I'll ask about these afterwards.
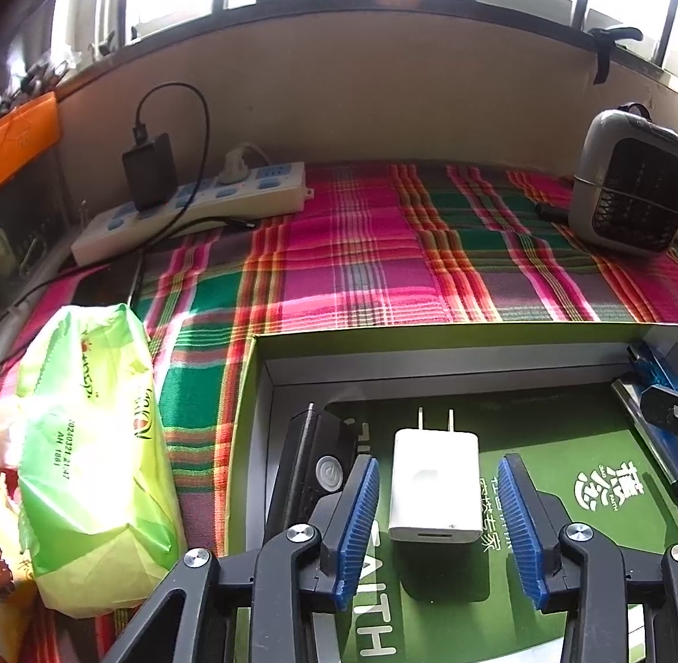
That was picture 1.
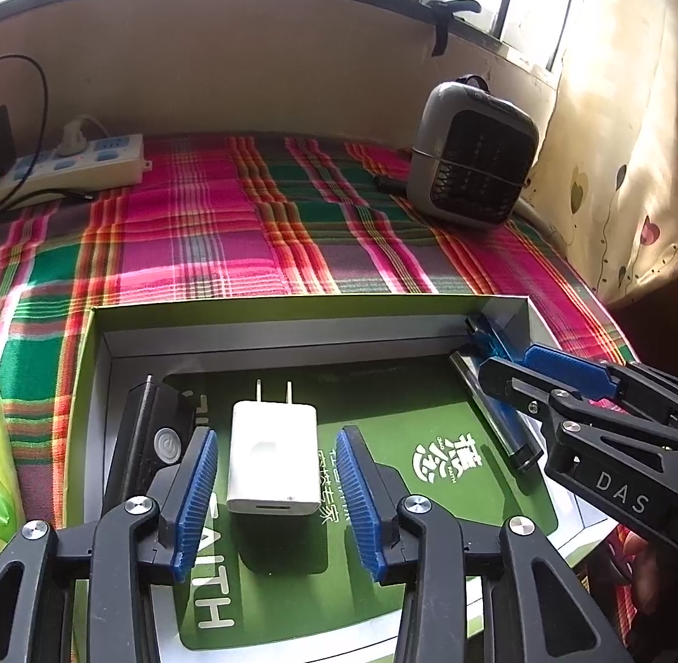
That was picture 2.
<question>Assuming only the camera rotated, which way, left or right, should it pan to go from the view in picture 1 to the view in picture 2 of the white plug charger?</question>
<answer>Right.</answer>
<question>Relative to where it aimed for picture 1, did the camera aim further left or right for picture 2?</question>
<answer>Right.</answer>
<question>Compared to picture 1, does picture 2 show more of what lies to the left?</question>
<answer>No.</answer>
